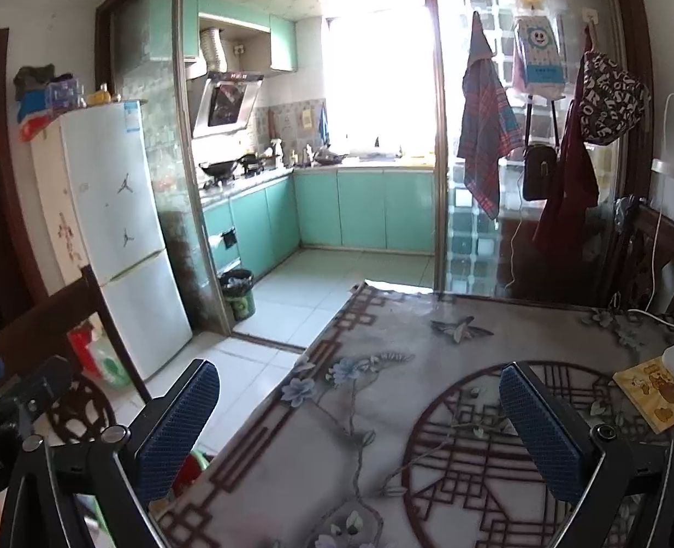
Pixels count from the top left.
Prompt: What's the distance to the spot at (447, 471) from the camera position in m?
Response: 0.36 metres

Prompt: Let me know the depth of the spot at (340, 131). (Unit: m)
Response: 3.09 metres

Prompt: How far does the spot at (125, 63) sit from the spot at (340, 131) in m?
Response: 2.13 metres

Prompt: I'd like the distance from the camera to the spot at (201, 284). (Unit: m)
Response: 1.93 metres

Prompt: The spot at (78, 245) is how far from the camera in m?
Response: 1.27 metres

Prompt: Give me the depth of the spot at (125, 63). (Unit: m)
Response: 1.46 metres

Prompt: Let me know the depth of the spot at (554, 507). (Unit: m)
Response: 0.27 metres

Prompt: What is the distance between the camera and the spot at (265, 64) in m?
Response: 2.61 metres

